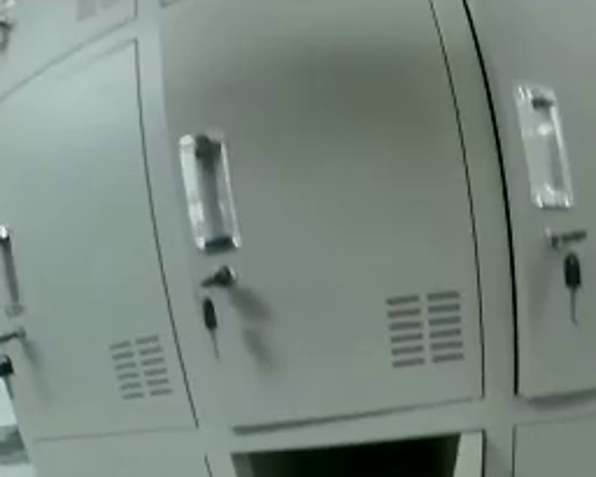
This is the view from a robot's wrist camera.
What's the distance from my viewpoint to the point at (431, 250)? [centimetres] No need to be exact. 31 centimetres or so.
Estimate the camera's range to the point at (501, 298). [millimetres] 296 millimetres.
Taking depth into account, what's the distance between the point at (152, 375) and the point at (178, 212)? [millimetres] Approximately 173 millimetres.
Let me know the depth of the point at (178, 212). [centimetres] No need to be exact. Estimated at 36 centimetres.
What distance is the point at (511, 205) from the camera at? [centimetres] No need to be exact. It's about 30 centimetres away.
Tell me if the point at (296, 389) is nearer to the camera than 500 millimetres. Yes.
